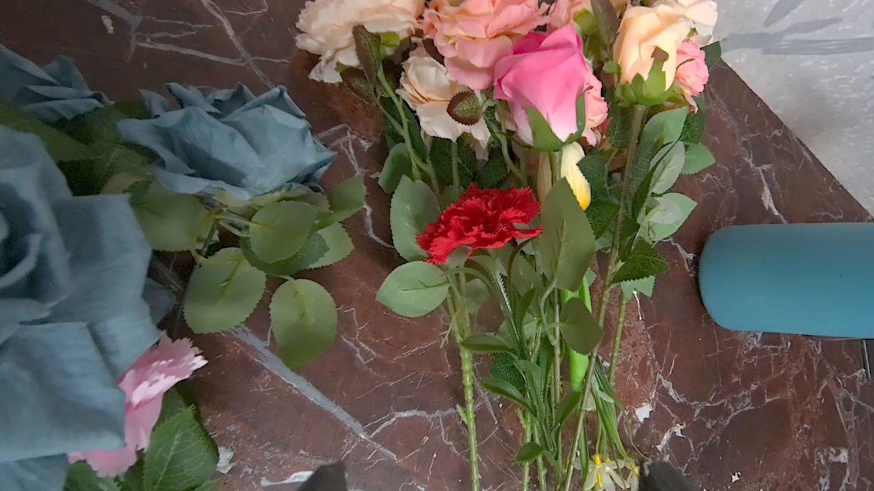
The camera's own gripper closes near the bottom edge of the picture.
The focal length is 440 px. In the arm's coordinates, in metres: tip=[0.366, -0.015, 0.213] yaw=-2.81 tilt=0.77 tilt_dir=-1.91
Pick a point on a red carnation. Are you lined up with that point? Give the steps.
Red carnation: at (481, 220)
Going straight down, the gripper lands at: (326, 361)
Error right in the image ≈ 0.060 m
Error up in the image ≈ 0.073 m
Image right, in the arm's axes = (cos(yaw), sin(yaw)) = (cos(-2.81), sin(-2.81)) = (-0.946, -0.326)
Image up, in the arm's axes = (-sin(yaw), cos(yaw)) = (0.326, -0.946)
Move = error right × image right + error up × image up = 0.060 × (-0.946, -0.326) + 0.073 × (0.326, -0.946) = (-0.033, -0.089) m
Goal = tip + move = (0.366, -0.015) + (-0.033, -0.089) = (0.333, -0.104) m
Distance to move = √((-0.033)² + (-0.089)²) = 0.095 m
Lined up (within 0.02 m)? 0.095 ≥ 0.02, so no
